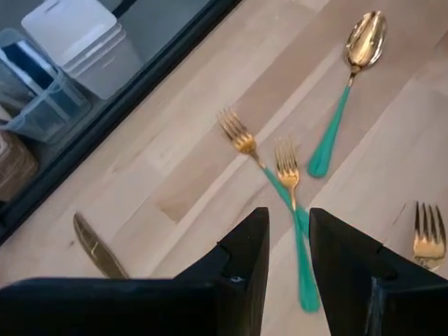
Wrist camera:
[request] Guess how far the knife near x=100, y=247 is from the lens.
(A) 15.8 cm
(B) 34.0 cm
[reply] B
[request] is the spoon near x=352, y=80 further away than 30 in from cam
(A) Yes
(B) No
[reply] B
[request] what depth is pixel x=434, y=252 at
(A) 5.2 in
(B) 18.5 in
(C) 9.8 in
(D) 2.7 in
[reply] C
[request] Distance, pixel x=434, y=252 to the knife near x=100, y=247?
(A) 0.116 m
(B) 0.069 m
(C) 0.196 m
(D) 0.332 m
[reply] D
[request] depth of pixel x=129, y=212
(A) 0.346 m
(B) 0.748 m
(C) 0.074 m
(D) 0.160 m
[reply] A
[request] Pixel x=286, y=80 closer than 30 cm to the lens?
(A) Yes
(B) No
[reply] B
